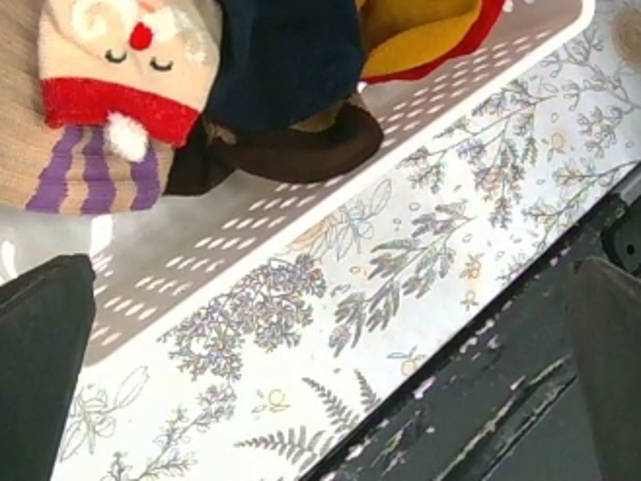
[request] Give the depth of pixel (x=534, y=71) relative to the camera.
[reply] Approximately 472 millimeters.
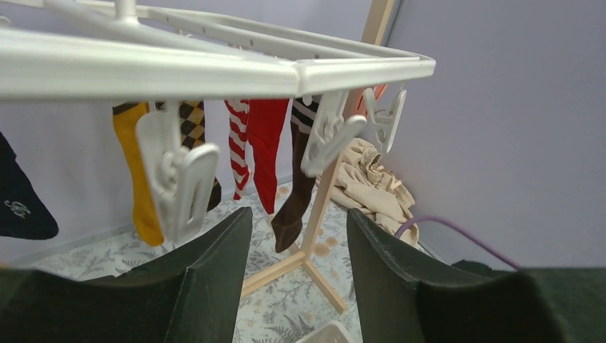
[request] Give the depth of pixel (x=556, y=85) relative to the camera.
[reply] Approximately 553 millimeters.
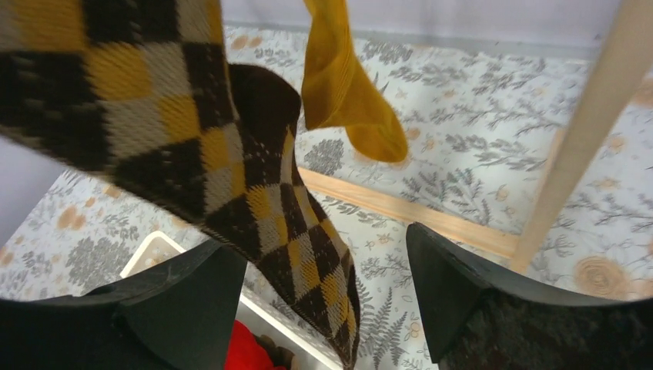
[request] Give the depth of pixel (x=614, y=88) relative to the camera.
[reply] Approximately 100 millimeters.
